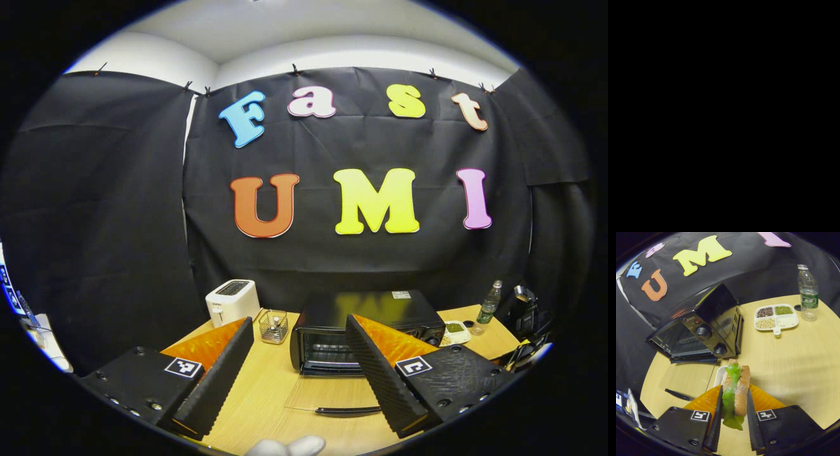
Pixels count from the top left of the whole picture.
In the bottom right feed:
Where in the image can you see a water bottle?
[807,294]

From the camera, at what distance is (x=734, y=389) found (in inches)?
4.37

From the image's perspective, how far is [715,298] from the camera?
242mm

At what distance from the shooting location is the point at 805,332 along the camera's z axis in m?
0.235

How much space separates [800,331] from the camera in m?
0.245

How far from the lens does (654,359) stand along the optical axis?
720 mm

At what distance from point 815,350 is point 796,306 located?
23.2 centimetres

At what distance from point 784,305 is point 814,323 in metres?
0.155

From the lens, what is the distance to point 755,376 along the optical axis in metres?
0.236

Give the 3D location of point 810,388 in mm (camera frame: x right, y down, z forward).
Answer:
(179, 108, 139)

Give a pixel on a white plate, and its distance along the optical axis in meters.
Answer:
[718, 376], 0.249 meters

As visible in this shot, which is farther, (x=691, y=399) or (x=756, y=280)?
(x=756, y=280)

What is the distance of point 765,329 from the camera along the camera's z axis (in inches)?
12.12

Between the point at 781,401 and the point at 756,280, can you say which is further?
the point at 756,280

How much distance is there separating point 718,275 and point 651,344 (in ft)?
1.799

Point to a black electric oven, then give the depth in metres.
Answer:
[704, 328], 0.209 metres

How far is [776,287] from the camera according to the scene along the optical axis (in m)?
0.435

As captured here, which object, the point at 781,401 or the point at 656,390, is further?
the point at 656,390

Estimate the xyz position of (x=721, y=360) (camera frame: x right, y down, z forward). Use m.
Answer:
(-0.022, 0.061, 0.322)

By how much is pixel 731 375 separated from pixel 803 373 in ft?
0.584
